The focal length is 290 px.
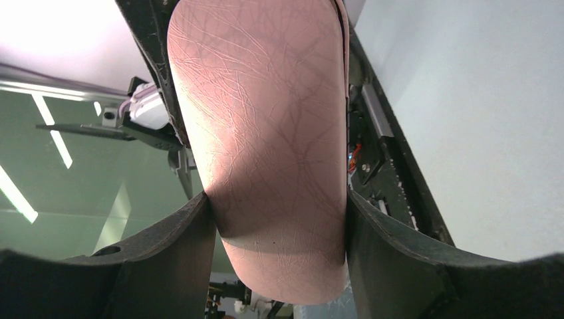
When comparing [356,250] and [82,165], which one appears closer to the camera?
[356,250]

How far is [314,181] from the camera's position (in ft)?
0.359

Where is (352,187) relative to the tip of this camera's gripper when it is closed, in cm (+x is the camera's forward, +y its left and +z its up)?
(37.3, -12.5, -3.4)

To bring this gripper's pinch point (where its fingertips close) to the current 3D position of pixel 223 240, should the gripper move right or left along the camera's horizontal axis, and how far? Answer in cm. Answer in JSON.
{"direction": "left", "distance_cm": 2.7}

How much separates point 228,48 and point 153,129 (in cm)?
44.1

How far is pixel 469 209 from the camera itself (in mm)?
273

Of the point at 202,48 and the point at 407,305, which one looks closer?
the point at 407,305

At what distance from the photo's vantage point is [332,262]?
127 millimetres

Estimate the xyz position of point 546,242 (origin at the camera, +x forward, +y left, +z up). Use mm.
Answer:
(205, -189, -60)

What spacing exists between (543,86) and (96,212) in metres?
1.972

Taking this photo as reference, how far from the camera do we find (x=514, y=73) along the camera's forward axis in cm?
24.5

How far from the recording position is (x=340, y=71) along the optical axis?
3.80 inches

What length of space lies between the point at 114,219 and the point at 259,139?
1.934 m

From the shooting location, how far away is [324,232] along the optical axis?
0.392 feet

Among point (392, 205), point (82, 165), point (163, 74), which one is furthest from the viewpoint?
point (82, 165)

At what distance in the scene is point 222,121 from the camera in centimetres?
10.4

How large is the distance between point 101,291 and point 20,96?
974mm

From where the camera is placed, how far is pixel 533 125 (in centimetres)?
22.4

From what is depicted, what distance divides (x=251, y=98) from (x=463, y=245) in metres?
0.276

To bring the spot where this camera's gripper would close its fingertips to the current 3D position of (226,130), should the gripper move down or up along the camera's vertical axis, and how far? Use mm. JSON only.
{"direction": "up", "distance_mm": 27}

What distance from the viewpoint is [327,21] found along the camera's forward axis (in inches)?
3.47

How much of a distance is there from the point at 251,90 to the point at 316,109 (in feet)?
0.075

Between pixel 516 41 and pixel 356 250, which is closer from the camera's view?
pixel 356 250

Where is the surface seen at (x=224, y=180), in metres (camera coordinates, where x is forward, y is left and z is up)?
(0.115, 0.024, -0.008)

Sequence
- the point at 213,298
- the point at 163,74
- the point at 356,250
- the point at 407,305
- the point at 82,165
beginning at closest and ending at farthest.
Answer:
1. the point at 407,305
2. the point at 356,250
3. the point at 163,74
4. the point at 213,298
5. the point at 82,165

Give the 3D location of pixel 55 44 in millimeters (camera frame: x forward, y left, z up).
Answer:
(661, 533, 269)

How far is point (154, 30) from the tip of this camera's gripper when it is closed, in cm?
11.5
